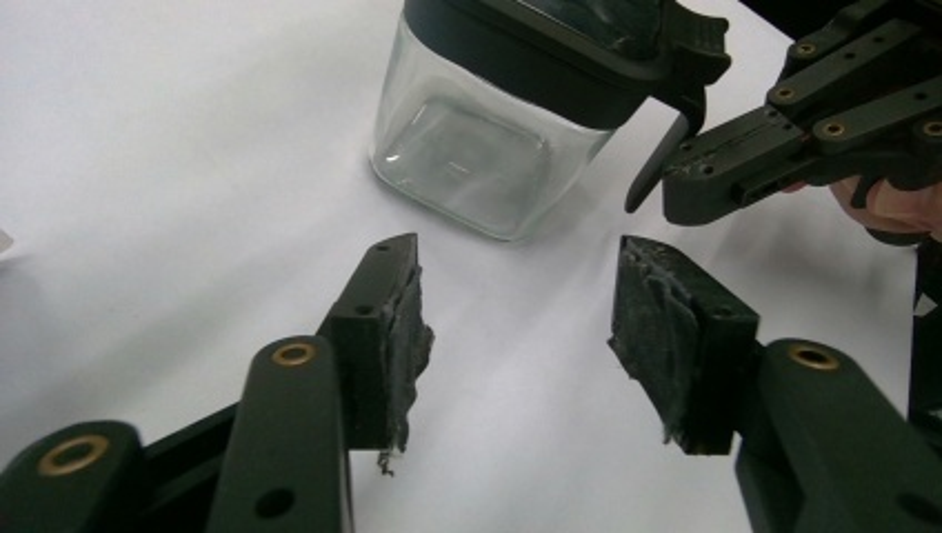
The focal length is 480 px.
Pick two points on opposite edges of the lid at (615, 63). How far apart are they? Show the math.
Real size ≈ 8.0 cm
Edge pixels: (443, 56), (725, 68)
Size in pixels = √((725 - 443)² + (68 - 56)²) = 282 px
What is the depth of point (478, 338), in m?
0.17
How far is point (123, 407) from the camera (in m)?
0.12
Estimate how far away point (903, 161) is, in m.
0.14
